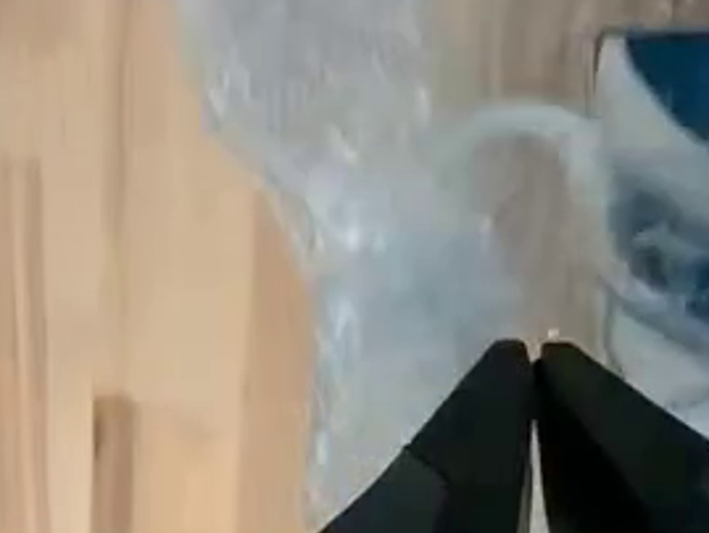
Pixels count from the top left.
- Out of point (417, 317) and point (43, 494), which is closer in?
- Going with point (417, 317).
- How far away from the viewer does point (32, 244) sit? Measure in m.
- The depth is 0.243 m.
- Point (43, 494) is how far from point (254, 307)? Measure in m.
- Estimated: 0.096 m.
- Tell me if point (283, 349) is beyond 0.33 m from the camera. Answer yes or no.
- no
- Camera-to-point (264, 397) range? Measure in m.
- Estimated at 0.224 m.
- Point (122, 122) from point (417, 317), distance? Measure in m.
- About 0.090 m apart.
